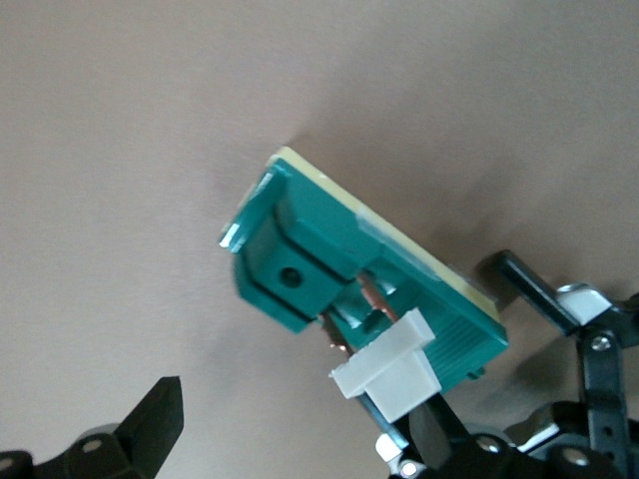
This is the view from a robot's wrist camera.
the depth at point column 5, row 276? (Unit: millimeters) 214 mm.
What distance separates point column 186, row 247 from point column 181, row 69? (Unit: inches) 3.2 in.
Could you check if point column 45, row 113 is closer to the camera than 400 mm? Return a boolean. True
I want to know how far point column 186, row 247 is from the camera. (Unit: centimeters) 18.9 cm.
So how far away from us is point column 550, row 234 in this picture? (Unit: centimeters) 16.1 cm.
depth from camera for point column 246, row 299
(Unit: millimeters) 139 mm.
